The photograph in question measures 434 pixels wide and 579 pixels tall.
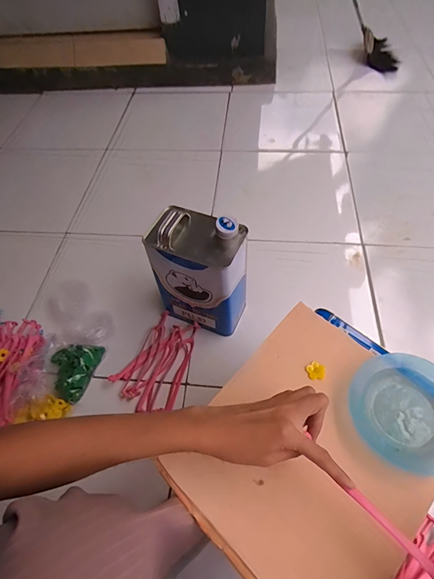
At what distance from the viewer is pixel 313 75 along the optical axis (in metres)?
1.450

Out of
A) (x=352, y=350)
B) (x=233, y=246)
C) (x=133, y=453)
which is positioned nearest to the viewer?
(x=133, y=453)

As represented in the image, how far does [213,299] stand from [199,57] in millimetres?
1106

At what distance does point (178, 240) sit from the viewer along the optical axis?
23.49 inches

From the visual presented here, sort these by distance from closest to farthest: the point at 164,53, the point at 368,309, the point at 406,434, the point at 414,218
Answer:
the point at 406,434
the point at 368,309
the point at 414,218
the point at 164,53

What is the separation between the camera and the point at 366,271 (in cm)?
81.2

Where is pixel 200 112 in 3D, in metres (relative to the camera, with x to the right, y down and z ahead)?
(-0.062, -0.653, 1.252)

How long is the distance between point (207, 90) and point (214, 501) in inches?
51.74

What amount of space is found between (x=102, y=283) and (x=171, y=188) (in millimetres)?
405

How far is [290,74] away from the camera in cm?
144.1

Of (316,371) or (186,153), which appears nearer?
(316,371)

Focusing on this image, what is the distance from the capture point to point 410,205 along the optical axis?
2.981 feet

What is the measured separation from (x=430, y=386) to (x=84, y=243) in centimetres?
80.5

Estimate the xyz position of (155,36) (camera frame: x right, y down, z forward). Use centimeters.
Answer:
(-22.9, -93.9, 125.9)

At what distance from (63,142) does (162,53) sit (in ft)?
1.623

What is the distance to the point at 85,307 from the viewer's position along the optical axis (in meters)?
0.755

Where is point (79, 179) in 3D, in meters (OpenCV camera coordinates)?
(-0.563, -0.449, 1.383)

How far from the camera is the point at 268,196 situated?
116.6cm

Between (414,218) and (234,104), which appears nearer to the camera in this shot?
(414,218)

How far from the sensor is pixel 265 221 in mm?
1068

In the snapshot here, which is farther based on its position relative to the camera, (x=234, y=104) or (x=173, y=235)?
(x=234, y=104)

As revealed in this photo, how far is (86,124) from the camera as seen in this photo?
1205 mm

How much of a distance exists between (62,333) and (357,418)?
0.593 metres
